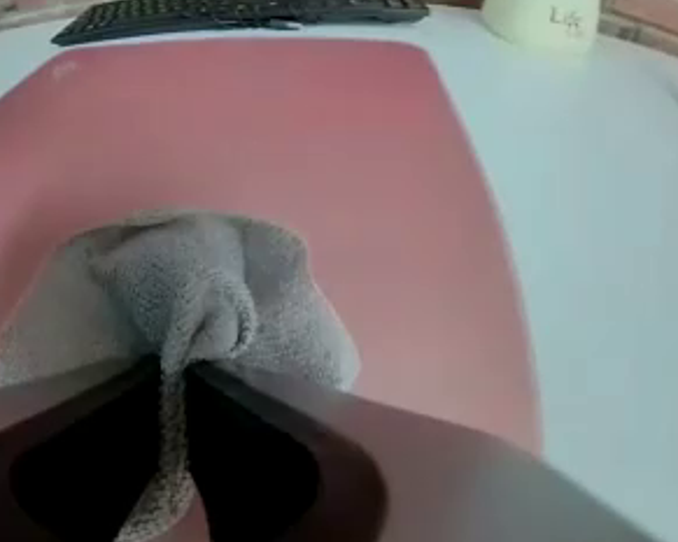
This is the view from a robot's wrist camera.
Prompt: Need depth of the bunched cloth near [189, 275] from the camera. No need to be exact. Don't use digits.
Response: One hundred six millimetres.

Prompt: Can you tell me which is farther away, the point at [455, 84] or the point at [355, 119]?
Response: The point at [455, 84].

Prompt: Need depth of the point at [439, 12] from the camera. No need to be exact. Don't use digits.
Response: Three hundred seventy-four millimetres.

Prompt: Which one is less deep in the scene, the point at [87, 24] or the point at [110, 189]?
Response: The point at [110, 189].

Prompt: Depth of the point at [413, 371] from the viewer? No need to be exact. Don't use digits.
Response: One hundred thirty-five millimetres.

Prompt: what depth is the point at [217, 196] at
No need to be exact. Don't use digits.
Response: One hundred sixty-five millimetres.

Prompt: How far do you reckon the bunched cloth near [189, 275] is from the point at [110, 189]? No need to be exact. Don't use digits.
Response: Ninety-nine millimetres.

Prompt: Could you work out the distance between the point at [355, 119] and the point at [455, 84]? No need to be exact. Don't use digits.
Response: One hundred one millimetres.

